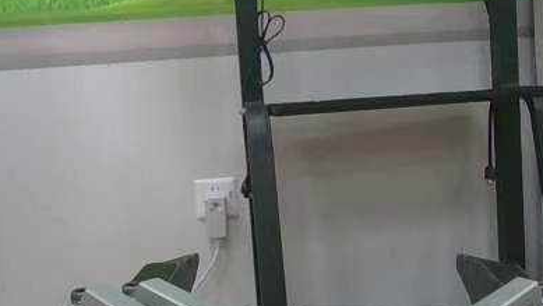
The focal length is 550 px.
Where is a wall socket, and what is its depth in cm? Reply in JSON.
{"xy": [219, 187], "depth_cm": 116.5}
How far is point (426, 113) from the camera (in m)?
1.21
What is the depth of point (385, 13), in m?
1.18
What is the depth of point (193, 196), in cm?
116.7
